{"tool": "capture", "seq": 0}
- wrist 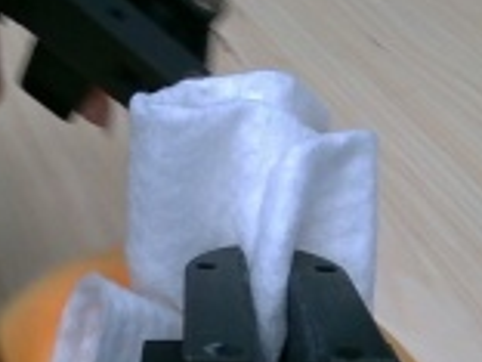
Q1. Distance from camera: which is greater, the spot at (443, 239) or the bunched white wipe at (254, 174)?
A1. spot at (443, 239)

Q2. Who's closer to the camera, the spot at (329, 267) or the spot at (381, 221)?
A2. spot at (329, 267)

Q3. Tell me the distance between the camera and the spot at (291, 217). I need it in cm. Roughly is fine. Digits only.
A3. 10

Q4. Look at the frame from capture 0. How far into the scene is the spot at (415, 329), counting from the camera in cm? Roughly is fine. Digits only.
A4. 25

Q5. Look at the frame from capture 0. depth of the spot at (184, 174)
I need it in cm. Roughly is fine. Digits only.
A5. 11

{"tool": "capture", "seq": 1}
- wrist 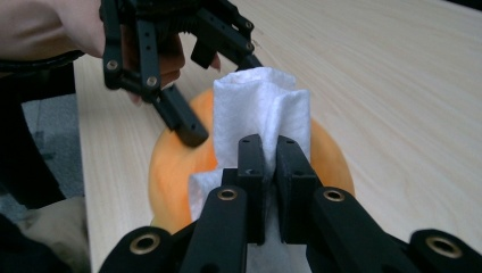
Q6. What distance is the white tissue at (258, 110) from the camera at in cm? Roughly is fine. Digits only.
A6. 10

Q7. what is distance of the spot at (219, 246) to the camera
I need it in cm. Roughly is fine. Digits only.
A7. 5

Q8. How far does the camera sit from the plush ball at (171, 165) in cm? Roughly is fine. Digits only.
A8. 13

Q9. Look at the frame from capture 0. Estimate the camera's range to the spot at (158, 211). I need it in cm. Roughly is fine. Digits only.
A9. 11

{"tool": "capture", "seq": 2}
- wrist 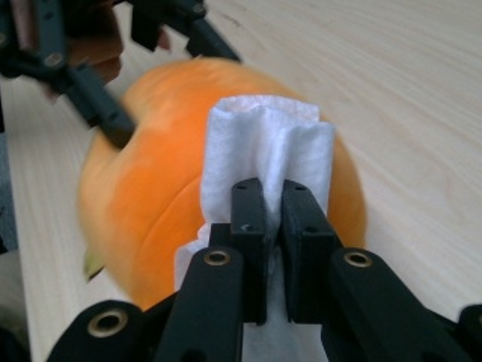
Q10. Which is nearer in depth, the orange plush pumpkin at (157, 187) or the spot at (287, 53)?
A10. orange plush pumpkin at (157, 187)

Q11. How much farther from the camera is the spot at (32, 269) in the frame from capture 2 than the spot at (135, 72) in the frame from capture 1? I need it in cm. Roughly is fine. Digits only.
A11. 6

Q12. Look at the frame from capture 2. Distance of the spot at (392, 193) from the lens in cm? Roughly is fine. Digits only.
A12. 20

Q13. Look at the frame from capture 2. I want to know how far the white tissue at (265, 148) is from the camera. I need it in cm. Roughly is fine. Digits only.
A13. 10

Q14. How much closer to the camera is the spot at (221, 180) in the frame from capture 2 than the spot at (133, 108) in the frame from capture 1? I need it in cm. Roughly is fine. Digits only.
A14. 20

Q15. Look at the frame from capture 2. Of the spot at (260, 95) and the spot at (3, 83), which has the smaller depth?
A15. spot at (260, 95)

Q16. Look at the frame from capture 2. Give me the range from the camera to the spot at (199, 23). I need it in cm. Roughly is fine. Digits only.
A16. 17

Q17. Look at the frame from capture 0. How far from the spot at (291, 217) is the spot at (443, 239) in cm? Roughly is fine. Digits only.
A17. 20

